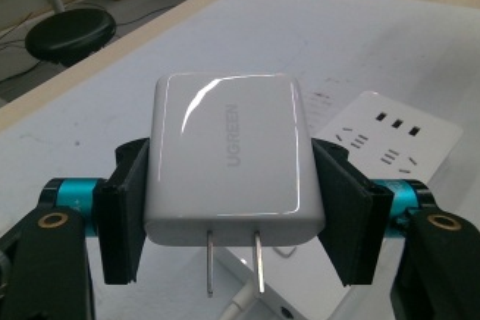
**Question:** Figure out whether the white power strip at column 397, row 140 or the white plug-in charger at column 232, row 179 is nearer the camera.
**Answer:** the white plug-in charger

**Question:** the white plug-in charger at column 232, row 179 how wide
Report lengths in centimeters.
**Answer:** Best guess: 4.9 centimeters.

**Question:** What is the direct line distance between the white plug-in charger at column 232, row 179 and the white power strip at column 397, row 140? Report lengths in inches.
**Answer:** Somewhere around 9.0 inches.

